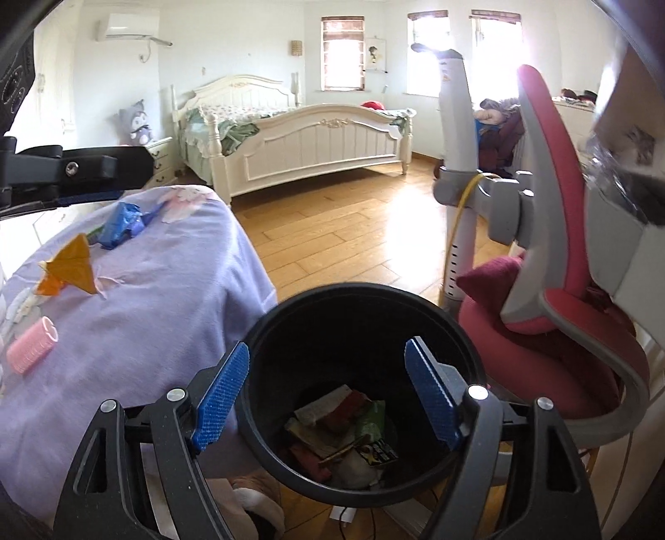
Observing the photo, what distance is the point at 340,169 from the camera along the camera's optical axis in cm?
192.1

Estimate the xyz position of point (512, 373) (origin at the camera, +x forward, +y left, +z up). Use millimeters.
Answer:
(271, -262, -136)

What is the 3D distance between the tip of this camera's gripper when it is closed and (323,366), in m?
0.316

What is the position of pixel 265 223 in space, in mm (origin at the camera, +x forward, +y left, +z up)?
(1469, 361, 317)

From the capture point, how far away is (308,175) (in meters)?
1.779

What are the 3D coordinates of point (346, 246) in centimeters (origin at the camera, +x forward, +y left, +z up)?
(125.4, -10.1, 15.1)

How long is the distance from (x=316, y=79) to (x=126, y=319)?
416.4 centimetres

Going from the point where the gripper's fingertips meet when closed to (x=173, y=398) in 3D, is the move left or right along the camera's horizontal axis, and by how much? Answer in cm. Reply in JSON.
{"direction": "left", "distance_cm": 5.2}

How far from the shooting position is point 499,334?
310mm

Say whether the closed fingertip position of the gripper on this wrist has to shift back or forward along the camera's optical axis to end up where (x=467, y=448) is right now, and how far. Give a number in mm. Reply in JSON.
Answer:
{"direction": "back", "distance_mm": 82}

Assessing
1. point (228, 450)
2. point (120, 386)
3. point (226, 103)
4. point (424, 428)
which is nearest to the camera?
point (120, 386)

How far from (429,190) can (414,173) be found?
0.555 meters

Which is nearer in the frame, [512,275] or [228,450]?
[228,450]

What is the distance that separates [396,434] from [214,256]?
1.360 ft

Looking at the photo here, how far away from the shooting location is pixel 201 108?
235.9cm

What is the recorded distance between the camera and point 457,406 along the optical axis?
66 mm

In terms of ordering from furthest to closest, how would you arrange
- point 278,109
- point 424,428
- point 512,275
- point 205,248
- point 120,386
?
1. point 278,109
2. point 512,275
3. point 424,428
4. point 205,248
5. point 120,386

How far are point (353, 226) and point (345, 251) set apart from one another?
0.912 ft

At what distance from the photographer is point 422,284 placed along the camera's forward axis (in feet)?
3.326

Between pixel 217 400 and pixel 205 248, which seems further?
pixel 205 248

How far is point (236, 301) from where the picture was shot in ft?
0.700

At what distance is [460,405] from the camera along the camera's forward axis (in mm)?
67

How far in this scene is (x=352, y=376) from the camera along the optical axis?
45.4 centimetres

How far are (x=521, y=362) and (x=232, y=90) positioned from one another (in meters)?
3.755

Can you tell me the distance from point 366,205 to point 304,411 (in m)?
1.474

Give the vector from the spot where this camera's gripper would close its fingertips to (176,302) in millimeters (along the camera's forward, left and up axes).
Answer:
(32, 109, 18)

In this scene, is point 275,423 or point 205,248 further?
point 275,423
